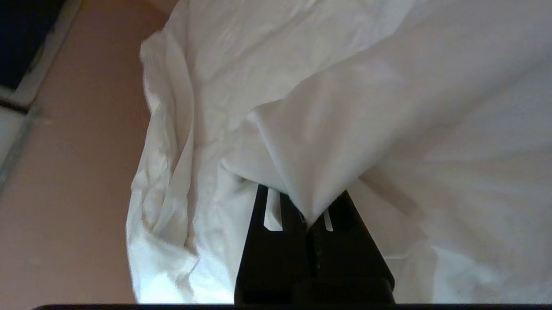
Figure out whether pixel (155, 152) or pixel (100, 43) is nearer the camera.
Pixel (155, 152).
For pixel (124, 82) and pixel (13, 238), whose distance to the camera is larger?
Pixel (124, 82).
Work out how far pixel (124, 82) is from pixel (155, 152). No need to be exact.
1.7 m.
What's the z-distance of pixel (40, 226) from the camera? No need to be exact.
1.6 m.
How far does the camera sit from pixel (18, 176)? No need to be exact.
1.6 m.
